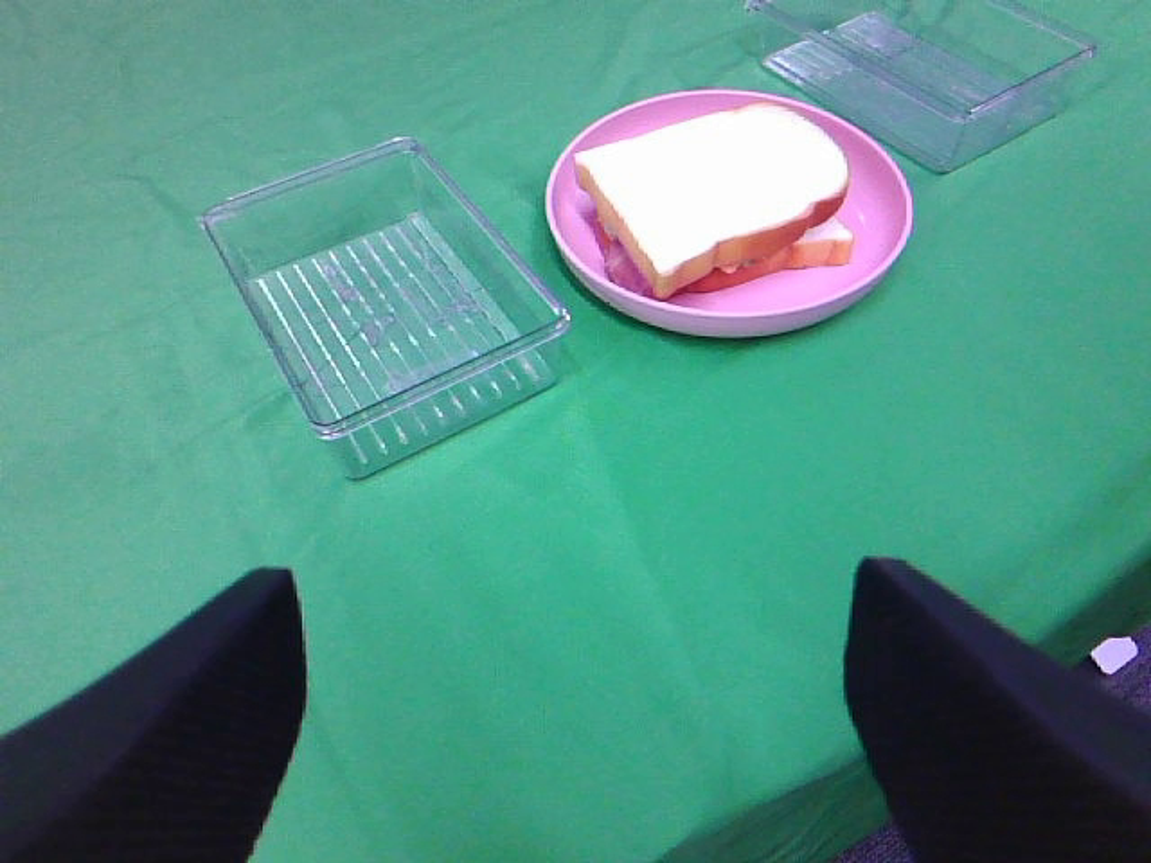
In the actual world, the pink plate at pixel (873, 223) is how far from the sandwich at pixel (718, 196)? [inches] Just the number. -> 4.0
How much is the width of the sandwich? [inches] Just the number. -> 5.6
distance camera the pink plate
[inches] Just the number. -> 20.7
